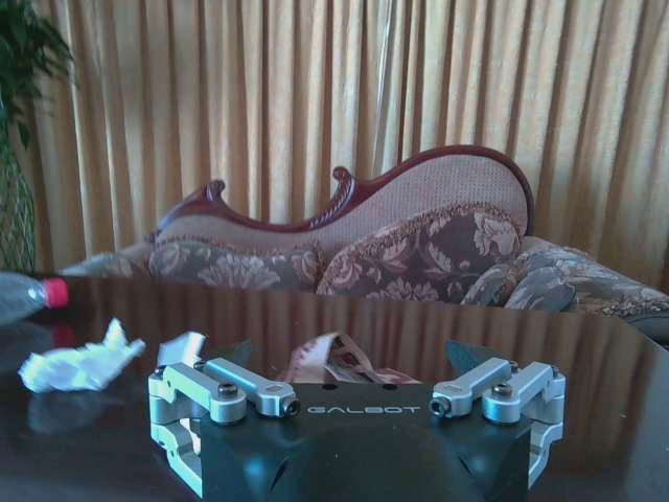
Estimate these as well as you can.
A string stretched from the point at (261,194) to the point at (647,292) would measure 185 centimeters.
In the depth comparison of the point at (17,365) and the point at (386,145), the closer one is the point at (17,365).
The distance from the point at (628,253) to the point at (252,263) is 200 centimeters.
Seen from the camera, of the point at (647,292) and the point at (121,39) the further one is the point at (121,39).
